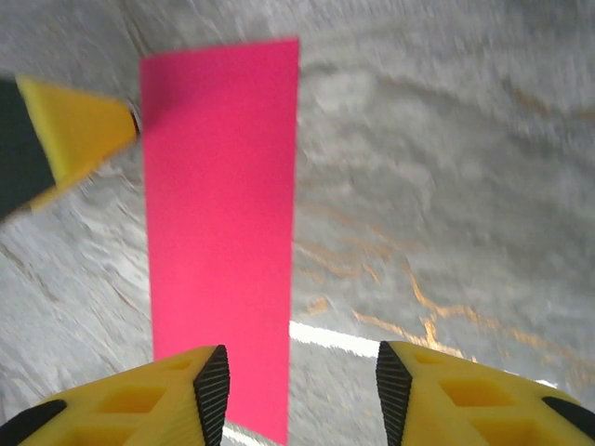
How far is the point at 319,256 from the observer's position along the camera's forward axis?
15.6cm

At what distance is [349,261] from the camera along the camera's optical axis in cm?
14.9

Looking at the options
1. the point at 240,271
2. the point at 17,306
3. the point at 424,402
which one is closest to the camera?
the point at 424,402

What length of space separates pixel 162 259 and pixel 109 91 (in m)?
0.105

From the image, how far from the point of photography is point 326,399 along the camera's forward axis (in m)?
0.163

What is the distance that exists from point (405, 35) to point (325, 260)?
0.090 meters

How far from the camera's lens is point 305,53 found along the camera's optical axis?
0.147m

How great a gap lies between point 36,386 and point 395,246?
0.348m

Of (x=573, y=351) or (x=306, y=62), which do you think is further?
(x=306, y=62)

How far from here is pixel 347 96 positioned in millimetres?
140

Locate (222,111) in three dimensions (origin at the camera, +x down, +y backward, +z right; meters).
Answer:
(-0.053, -0.172, -0.036)

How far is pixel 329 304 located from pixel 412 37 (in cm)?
10.8

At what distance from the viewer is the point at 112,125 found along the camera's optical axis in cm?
14.2

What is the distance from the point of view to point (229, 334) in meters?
0.189

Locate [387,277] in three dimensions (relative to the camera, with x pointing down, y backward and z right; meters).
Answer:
(0.021, -0.142, 0.034)

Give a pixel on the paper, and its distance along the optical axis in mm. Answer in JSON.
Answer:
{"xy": [218, 214], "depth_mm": 182}

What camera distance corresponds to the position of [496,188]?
119 millimetres

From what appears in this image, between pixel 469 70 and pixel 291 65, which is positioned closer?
pixel 469 70
